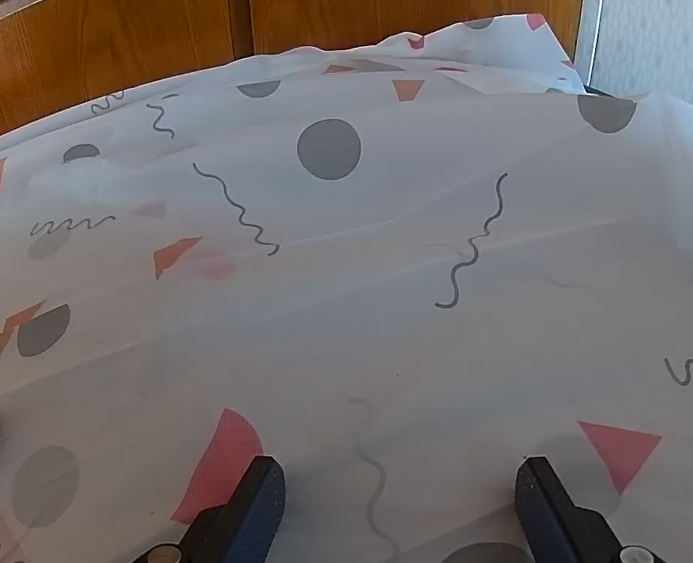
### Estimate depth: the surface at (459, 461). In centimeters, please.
around 11.8 cm

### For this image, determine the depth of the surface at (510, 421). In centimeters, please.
around 12.7 cm

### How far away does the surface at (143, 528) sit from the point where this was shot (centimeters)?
around 10.7 cm

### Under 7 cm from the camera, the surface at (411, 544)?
no

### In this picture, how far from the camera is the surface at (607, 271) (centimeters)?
around 17.5 cm

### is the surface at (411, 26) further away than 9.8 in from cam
yes

